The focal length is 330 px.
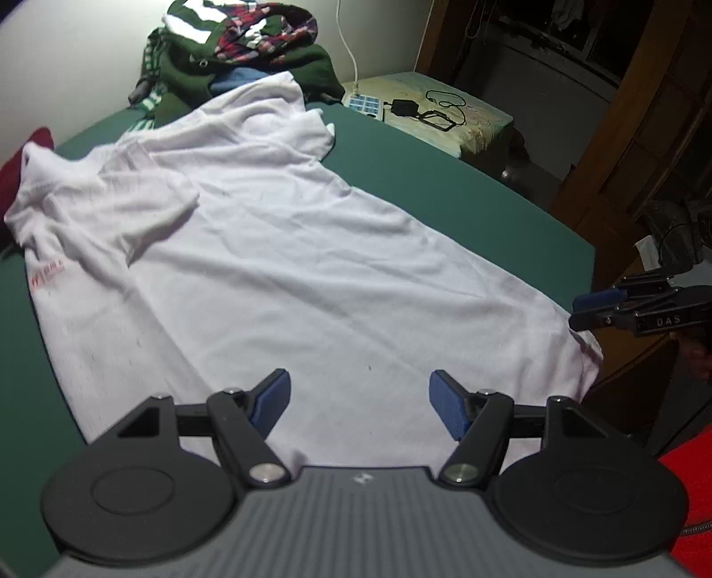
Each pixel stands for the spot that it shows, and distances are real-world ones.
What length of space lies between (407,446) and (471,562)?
6.79 inches

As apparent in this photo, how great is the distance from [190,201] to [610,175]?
5.286 ft

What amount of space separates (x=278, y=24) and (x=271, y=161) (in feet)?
1.070

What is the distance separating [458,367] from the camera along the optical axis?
0.776 ft

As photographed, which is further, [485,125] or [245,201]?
[485,125]

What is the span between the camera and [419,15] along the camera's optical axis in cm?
98.4

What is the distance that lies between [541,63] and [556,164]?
78.5 cm

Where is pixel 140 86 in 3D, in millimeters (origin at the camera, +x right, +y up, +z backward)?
(-433, 406, -430)

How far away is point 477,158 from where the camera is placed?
2.889 ft

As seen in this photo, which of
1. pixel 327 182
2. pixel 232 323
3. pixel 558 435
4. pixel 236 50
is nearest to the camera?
pixel 558 435

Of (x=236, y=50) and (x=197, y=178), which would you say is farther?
(x=236, y=50)

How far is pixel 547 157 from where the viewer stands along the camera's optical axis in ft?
6.800

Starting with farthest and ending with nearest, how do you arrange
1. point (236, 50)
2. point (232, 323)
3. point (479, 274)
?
point (236, 50) → point (479, 274) → point (232, 323)

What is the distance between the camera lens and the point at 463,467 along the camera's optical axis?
61mm

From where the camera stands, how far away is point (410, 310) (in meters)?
0.261

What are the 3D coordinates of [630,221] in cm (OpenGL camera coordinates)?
(122.4, 35.8, -115.5)

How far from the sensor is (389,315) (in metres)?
0.257

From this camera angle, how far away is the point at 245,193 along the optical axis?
1.049 ft

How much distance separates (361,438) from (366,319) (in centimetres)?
9.1

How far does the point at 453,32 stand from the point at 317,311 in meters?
1.571

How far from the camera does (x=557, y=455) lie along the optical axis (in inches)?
2.26

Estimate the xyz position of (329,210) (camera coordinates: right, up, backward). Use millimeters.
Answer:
(-35, 86, -318)

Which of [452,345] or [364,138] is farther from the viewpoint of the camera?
[364,138]
